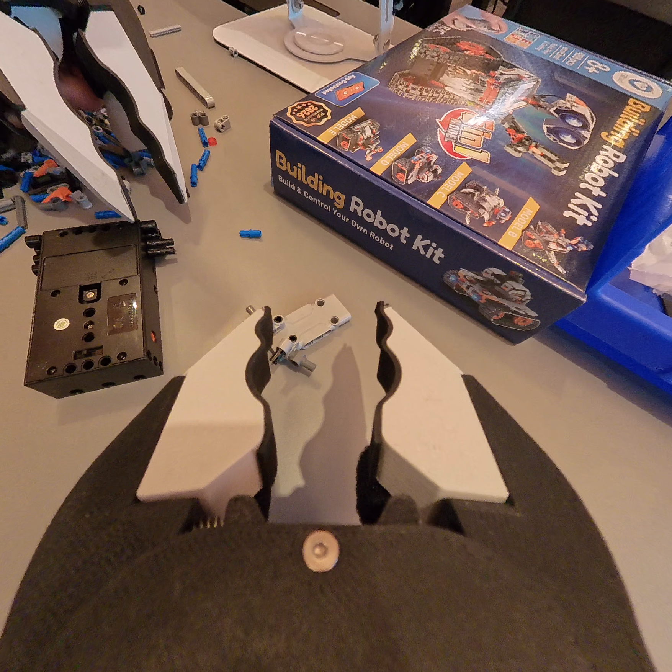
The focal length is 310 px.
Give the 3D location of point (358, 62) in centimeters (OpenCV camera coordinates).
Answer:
(2.6, -32.7, 37.3)

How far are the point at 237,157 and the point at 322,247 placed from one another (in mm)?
127

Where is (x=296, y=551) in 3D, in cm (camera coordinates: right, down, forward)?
(-0.6, 3.5, 4.9)

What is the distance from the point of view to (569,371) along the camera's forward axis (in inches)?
8.40

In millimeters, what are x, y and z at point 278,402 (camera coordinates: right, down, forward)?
(-35, 40, 181)

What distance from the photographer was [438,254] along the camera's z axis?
20.0cm

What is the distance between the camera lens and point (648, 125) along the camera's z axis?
0.263 meters

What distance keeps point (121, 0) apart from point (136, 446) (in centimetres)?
26.0

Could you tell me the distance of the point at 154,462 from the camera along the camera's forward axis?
0.065m

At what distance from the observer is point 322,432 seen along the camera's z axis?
17.6 centimetres

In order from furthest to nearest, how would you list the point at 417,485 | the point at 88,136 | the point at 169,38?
1. the point at 169,38
2. the point at 88,136
3. the point at 417,485

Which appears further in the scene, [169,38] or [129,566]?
[169,38]

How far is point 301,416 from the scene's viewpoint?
0.586 feet

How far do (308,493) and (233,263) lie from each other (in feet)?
0.528

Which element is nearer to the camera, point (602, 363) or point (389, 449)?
point (389, 449)

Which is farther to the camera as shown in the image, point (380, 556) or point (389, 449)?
point (389, 449)

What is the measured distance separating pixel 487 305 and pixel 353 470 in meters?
0.135

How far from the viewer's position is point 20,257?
203 millimetres

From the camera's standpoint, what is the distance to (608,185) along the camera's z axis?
21.6 centimetres

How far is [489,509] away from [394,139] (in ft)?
0.737

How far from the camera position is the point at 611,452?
0.625ft

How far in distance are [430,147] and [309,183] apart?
0.085 metres

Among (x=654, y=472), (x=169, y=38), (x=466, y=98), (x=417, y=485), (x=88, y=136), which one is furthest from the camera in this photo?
(x=169, y=38)
